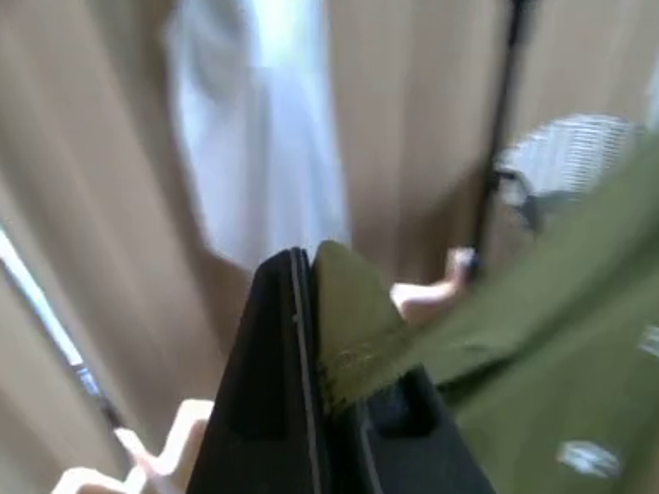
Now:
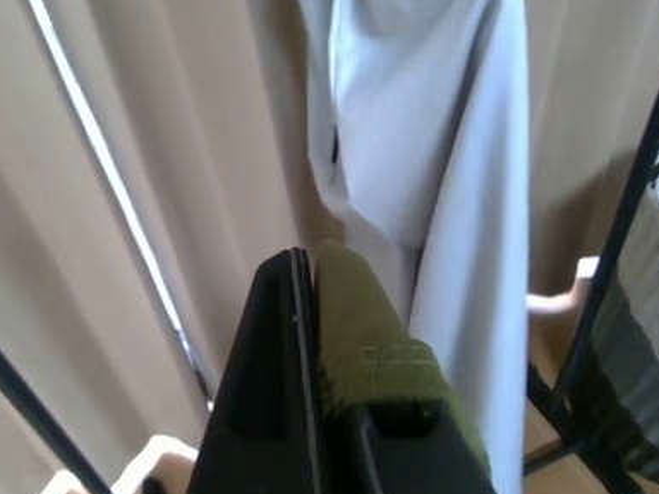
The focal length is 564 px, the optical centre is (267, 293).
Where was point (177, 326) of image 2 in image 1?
[75, 360]
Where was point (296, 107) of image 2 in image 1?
[169, 140]
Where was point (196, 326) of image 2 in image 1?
[96, 359]
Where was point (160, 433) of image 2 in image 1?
[75, 465]
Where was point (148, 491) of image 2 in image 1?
out of view
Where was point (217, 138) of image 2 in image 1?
[95, 173]
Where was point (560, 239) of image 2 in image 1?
[440, 239]
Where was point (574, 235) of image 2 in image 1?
[452, 235]
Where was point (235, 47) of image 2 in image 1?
[101, 87]
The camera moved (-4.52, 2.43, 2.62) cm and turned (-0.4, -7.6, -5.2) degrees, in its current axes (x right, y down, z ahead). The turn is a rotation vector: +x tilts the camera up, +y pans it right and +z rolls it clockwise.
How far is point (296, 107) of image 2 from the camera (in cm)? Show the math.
Same point in image 1: (169, 140)
Lens distortion: small
With the camera's turn undone = (169, 140) rotated by (0.4, 7.6, 5.2) degrees = (259, 133)
Parallax in x = 259 - 296 = -37 px
Pixels from centre = 259 - 267 = -8 px
Depth = (focal length * move right - pixels from centre * move ahead) / parallax = (564 * (-4.52) - (-8) * 2.62) / (-37) = (-2549.28 - (-20.96)) / (-37) = -2528.32 / (-37) = 68.3 cm
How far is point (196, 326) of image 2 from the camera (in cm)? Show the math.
Same point in image 1: (96, 359)
Lens distortion: small
With the camera's turn undone = (96, 359) rotated by (0.4, 7.6, 5.2) degrees = (170, 341)
Parallax in x = 170 - 196 = -26 px
Pixels from centre = 170 - 267 = -97 px
Depth = (focal length * move right - pixels from centre * move ahead) / parallax = (564 * (-4.52) - (-97) * 2.62) / (-26) = (-2549.28 - (-254.14)) / (-26) = -2295.14 / (-26) = 88.3 cm
